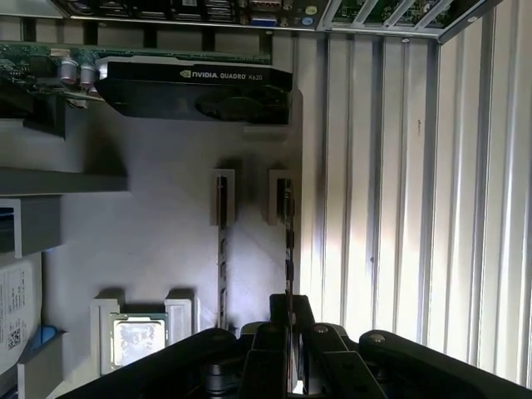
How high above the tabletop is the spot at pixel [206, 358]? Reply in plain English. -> The spot at pixel [206, 358] is 12.7 cm above the tabletop.
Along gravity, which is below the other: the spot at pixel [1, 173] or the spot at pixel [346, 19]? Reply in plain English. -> The one that's lower is the spot at pixel [346, 19].
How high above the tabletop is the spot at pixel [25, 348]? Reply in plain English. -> Relative to the tabletop, the height of the spot at pixel [25, 348] is 1.9 cm.
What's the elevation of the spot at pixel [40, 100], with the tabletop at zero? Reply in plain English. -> The spot at pixel [40, 100] is 1.7 cm above the tabletop.
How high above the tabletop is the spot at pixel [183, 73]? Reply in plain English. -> Relative to the tabletop, the height of the spot at pixel [183, 73] is 7.4 cm.
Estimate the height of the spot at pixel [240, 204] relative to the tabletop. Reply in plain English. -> Relative to the tabletop, the height of the spot at pixel [240, 204] is 0.0 cm.
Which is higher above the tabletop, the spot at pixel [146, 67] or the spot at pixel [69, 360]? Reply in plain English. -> The one that's higher is the spot at pixel [146, 67].
